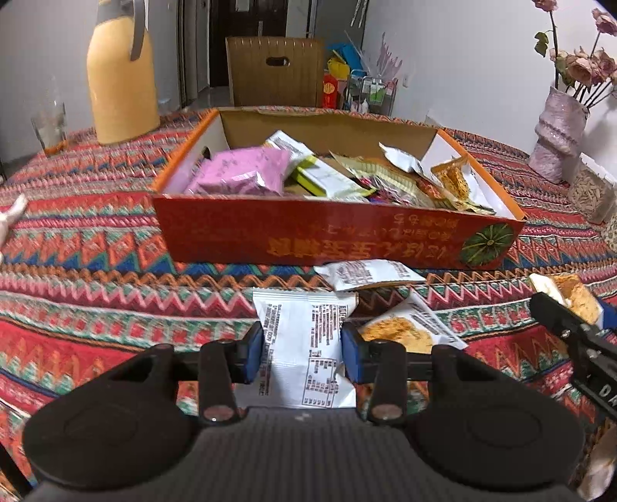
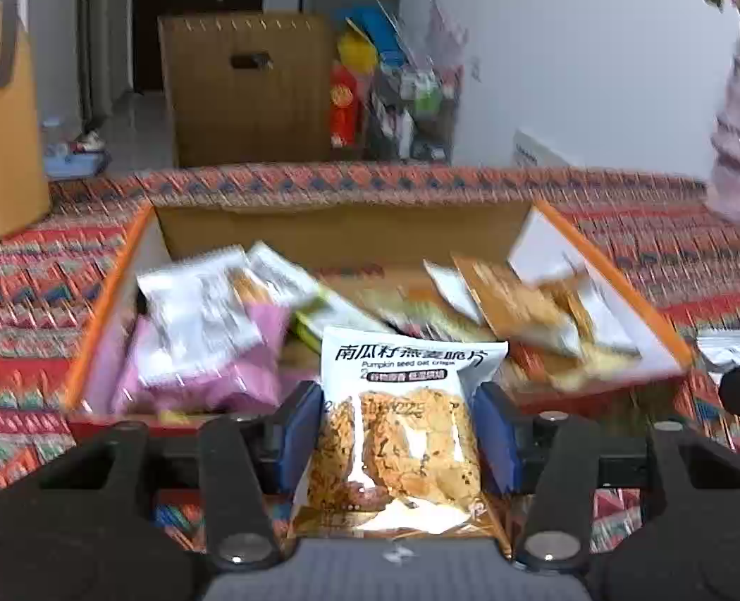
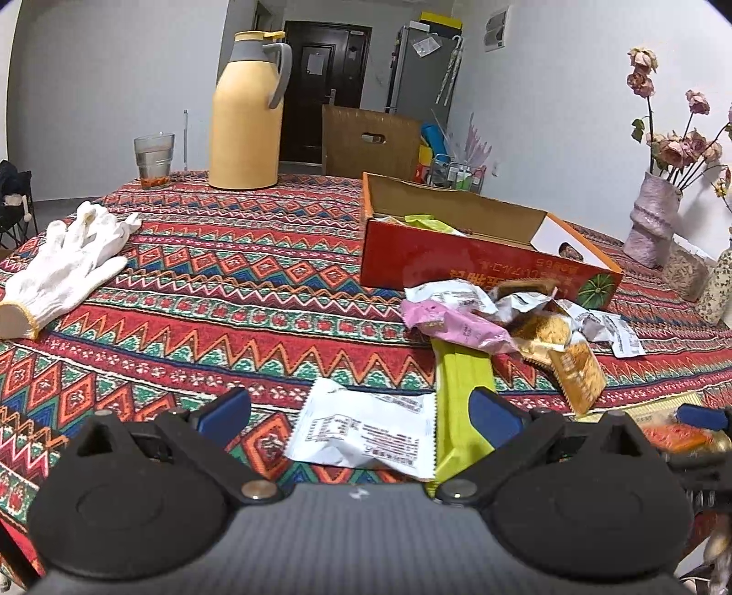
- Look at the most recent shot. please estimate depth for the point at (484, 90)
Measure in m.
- Its depth is about 1.957 m.
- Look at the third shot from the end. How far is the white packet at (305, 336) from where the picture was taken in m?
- I'd say 0.137 m.
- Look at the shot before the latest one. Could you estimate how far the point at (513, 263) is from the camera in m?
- Roughly 0.461 m from the viewpoint.
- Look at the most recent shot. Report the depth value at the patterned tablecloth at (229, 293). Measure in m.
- 0.295 m from the camera.
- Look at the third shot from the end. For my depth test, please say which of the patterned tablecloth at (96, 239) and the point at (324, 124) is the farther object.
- I think the point at (324, 124).
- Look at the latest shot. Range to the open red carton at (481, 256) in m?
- Roughly 0.319 m from the viewpoint.
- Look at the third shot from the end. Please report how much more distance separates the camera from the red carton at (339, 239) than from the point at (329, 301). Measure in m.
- Around 0.067 m, I think.
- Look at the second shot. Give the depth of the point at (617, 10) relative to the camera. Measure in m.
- Its depth is about 1.016 m.
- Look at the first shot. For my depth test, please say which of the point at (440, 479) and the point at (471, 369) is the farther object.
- Probably the point at (471, 369).
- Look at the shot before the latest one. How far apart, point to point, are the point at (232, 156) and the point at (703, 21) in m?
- Roughly 1.033 m in a straight line.
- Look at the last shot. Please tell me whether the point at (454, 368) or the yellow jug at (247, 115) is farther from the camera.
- That's the yellow jug at (247, 115).
